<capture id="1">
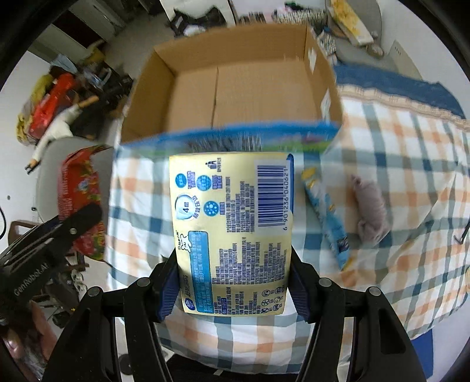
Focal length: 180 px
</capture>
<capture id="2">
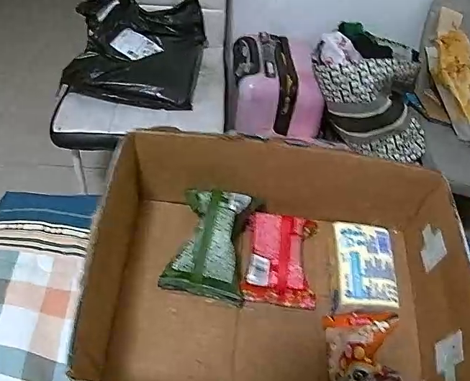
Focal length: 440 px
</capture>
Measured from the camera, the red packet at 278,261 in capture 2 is 43 centimetres away.
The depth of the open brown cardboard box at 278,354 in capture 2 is 40 centimetres.
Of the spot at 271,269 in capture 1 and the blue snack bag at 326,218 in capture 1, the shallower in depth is the spot at 271,269 in capture 1.
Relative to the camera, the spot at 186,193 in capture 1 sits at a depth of 8 centimetres.
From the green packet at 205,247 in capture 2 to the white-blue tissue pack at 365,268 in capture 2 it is 16 centimetres.
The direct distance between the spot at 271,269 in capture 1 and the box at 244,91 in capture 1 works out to 36 centimetres.
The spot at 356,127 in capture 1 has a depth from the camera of 27 centimetres.
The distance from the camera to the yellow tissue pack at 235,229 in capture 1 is 8 centimetres.
